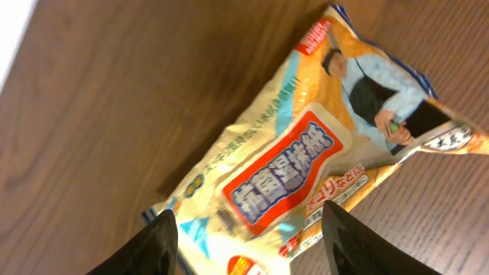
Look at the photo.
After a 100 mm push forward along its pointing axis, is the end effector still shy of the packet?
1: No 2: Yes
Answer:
1
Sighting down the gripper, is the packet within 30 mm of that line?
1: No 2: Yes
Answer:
1
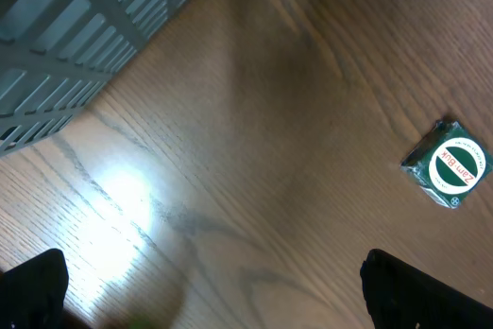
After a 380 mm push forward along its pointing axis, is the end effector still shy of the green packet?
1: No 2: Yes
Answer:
1
